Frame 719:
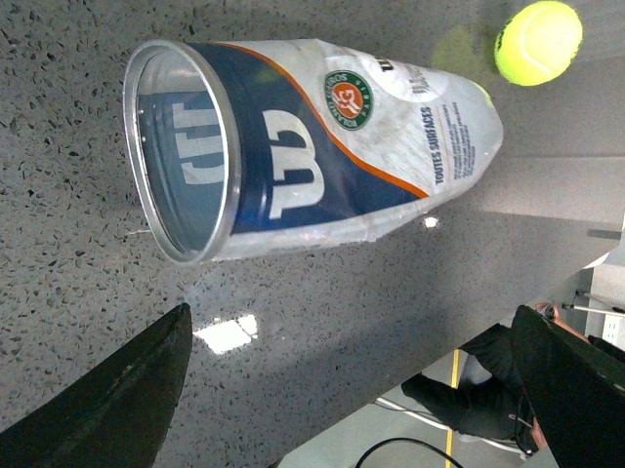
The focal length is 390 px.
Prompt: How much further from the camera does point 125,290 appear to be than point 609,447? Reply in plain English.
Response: 3.8 in more distance.

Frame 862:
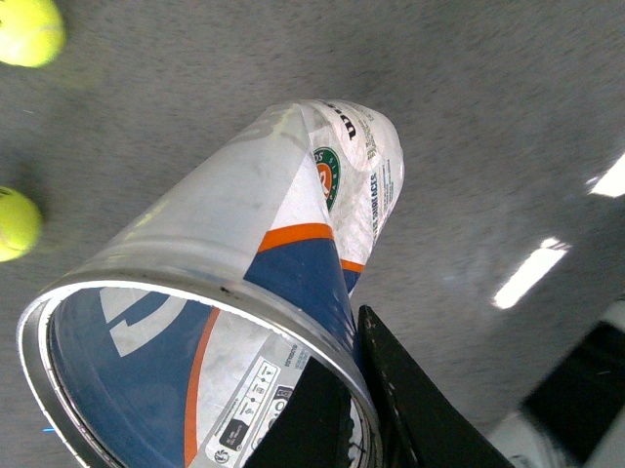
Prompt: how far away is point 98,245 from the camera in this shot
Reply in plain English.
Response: Somewhere near 14.3 in.

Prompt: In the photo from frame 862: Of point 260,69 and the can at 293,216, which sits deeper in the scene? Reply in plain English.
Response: That's point 260,69.

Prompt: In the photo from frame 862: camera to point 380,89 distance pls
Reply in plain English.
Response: 13.5 in from the camera.

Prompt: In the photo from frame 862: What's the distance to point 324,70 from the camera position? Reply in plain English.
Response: It's 13.5 in away.

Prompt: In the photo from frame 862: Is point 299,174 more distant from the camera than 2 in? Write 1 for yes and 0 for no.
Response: 1

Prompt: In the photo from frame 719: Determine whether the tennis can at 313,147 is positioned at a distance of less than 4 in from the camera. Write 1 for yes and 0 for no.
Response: 0

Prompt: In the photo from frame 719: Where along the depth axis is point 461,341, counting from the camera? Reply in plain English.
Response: The depth is 16.0 in.

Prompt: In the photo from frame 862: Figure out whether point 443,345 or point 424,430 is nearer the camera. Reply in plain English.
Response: Point 424,430 sits closer.

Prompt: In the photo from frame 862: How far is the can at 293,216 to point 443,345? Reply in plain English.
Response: Looks like 12.4 in.

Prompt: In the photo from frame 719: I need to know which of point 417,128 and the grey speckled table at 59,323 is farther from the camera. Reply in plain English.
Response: Point 417,128, by depth.

